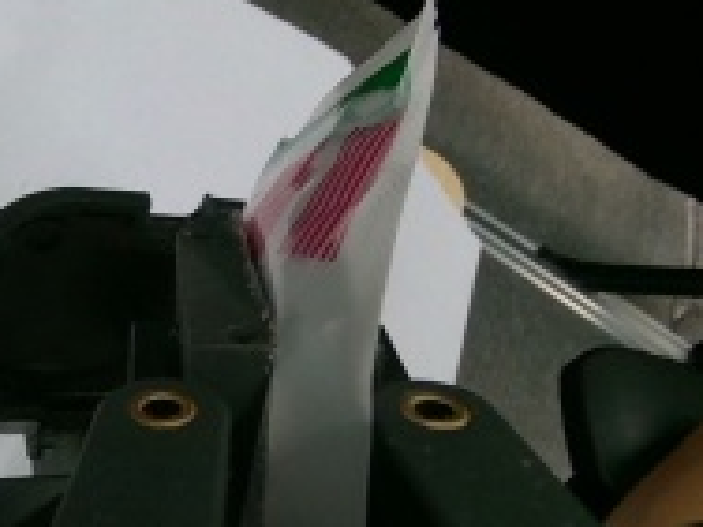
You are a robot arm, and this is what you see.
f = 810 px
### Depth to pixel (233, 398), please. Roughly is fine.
Approx. 84 mm

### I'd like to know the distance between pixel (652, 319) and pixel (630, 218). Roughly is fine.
Approx. 242 mm

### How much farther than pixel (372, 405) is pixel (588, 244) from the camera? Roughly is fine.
Approx. 1523 mm

